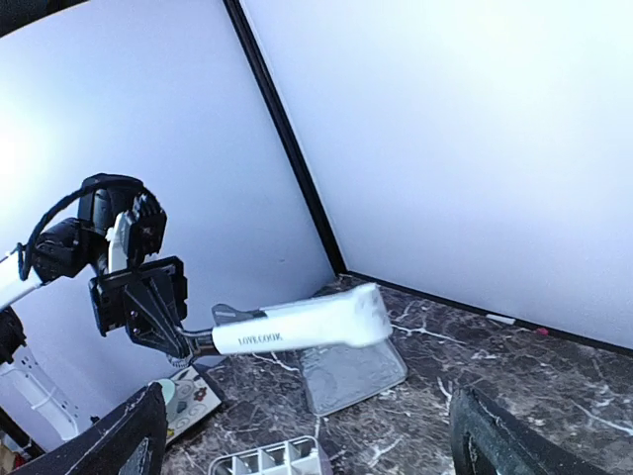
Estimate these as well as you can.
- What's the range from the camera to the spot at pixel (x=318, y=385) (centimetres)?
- About 60.2 cm.
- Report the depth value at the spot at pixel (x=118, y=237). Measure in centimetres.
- The depth is 27.4 cm.
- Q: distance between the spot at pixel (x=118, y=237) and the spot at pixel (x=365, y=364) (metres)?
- Around 0.502 m, point to point.
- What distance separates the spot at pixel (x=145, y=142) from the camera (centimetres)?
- The camera is 68.4 cm from the spot at pixel (x=145, y=142).
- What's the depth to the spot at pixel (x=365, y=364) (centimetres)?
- Estimated at 61.2 cm.
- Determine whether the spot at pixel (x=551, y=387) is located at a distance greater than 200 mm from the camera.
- yes
